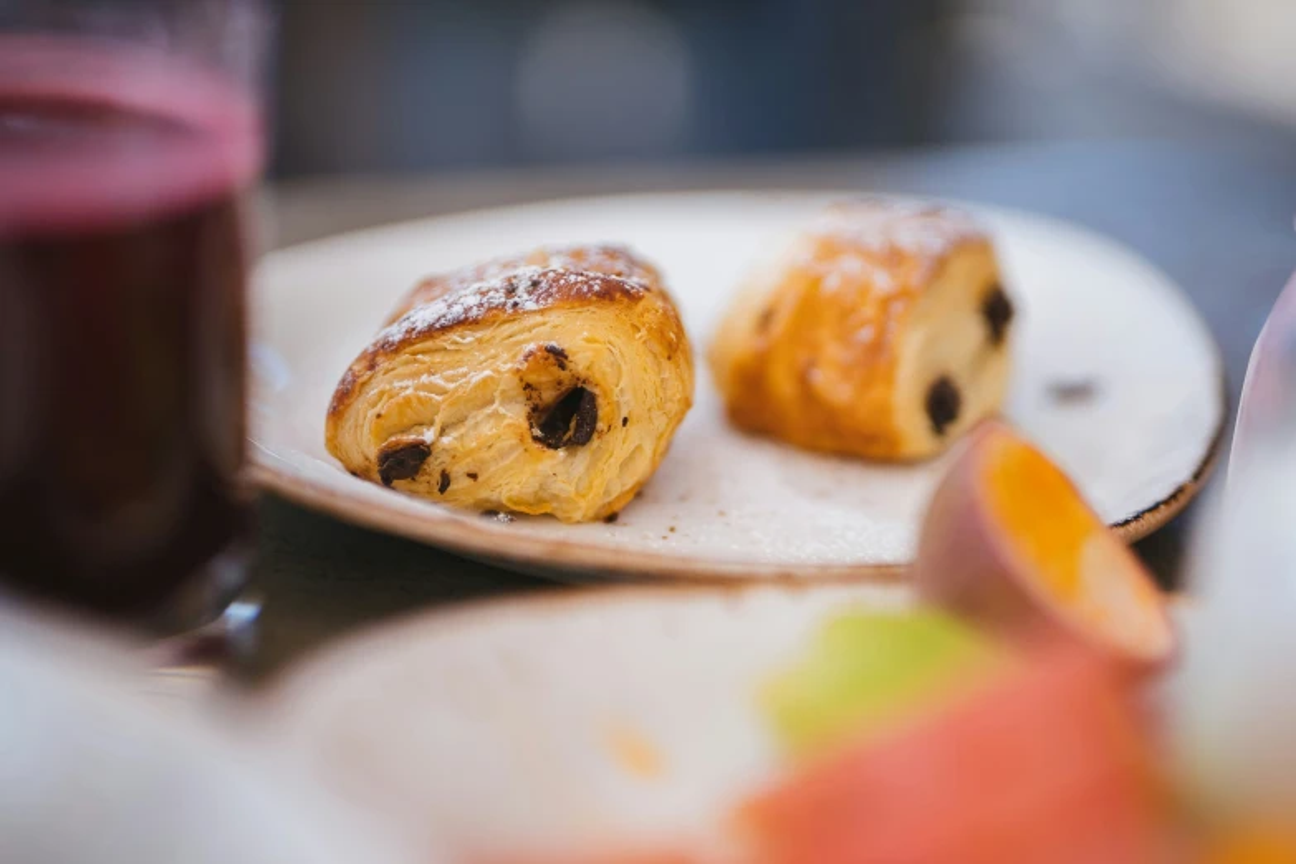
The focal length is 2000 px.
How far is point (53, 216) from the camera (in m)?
0.262
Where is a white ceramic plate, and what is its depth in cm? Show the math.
Position in the image: (724, 465)
Endpoints: (260, 379), (1220, 399)
Size in the image = √((1220 − 260)² + (399 − 379)²) = 960 px
Physical size ≈ 18.9 cm
Distance from the camera = focal length × physical size ÷ size in the image = 2000 × 18.9 ÷ 960 = 39.4 cm
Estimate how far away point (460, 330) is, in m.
0.341
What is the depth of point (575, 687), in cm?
24.0
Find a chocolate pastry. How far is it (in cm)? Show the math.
Position in the image: (522, 386)
Endpoints: (326, 432), (687, 346)
Size in the image = √((687 − 326)² + (432 − 346)²) = 371 px
Physical size ≈ 6.3 cm
Distance from the camera = focal length × physical size ÷ size in the image = 2000 × 6.3 ÷ 371 = 34.0 cm
